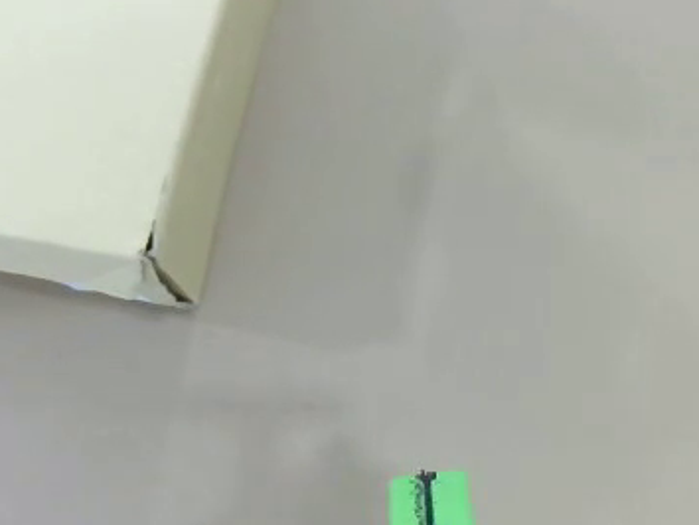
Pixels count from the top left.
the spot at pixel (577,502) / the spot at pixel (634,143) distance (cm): 21.9
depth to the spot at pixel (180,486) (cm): 35.4
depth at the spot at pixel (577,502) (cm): 36.4
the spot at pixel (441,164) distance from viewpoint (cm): 40.2
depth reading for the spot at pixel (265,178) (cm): 39.5
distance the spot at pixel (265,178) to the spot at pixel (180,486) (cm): 17.4
